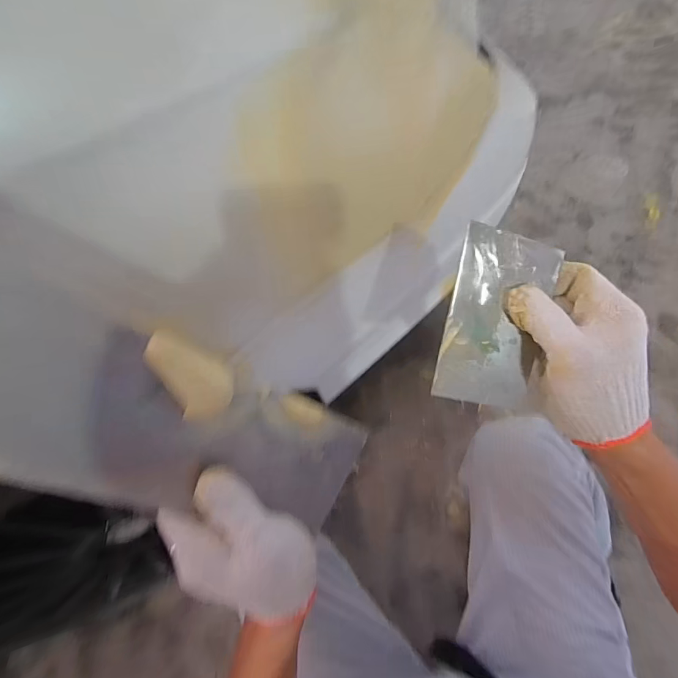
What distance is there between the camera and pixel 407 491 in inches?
37.20

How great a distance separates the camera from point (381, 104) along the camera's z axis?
0.380 metres

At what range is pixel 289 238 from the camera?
39.4cm

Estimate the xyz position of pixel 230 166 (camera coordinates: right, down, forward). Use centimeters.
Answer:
(-9.0, -14.3, 32.8)

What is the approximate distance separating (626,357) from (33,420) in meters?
0.393

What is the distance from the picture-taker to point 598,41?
78.69 inches

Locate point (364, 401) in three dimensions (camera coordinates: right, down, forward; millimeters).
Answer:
(66, 163, 1031)

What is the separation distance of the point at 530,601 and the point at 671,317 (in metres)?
1.082

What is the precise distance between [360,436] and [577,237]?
1.330m

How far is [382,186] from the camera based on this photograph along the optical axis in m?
0.436

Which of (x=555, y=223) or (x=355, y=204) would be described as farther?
(x=555, y=223)

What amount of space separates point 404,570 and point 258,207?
0.817 m

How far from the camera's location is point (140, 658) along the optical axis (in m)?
0.791

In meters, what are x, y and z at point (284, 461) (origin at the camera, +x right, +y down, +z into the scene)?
(-0.039, 0.088, 0.285)

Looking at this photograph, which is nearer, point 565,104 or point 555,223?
point 555,223

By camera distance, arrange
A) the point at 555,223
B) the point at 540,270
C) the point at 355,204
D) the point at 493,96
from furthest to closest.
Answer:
the point at 555,223, the point at 493,96, the point at 355,204, the point at 540,270

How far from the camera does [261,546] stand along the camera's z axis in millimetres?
252

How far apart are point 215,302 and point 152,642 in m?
0.829

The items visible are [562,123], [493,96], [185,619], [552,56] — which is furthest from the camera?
[552,56]

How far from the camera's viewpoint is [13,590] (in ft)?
1.800

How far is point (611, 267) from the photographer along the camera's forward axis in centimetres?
124.2

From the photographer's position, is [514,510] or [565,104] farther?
[565,104]

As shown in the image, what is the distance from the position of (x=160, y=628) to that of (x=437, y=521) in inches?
24.61
